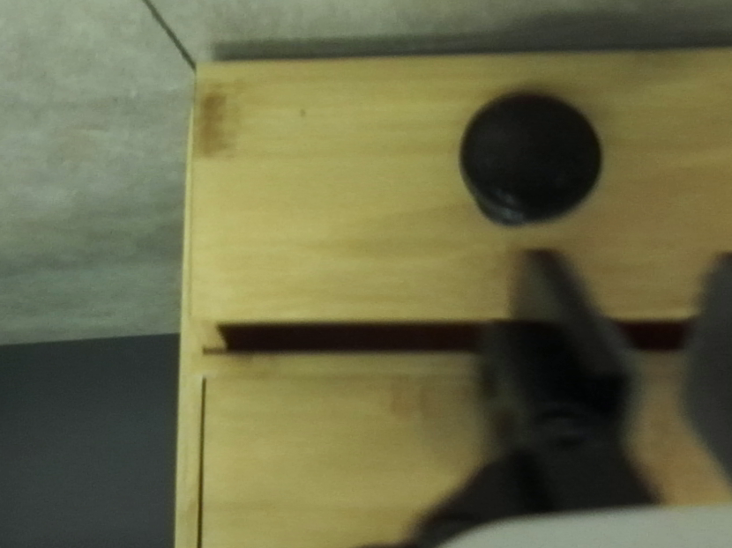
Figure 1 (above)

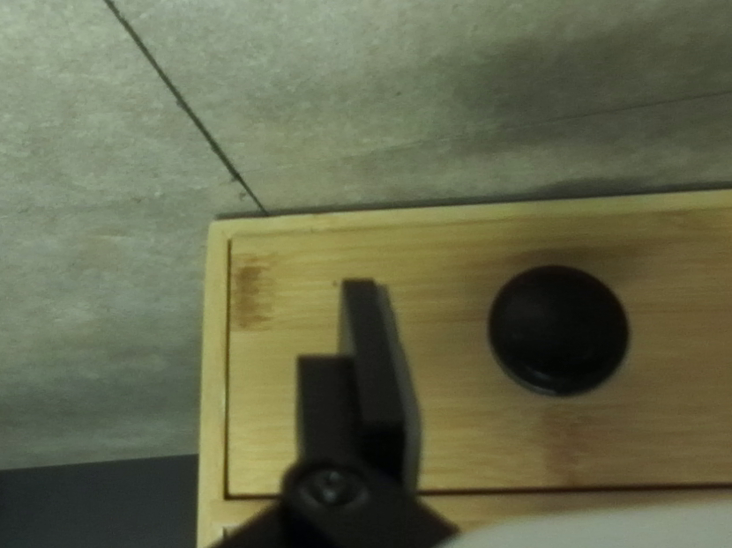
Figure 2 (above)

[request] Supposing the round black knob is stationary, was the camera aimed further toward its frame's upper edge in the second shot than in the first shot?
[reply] yes
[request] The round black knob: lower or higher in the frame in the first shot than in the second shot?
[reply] higher
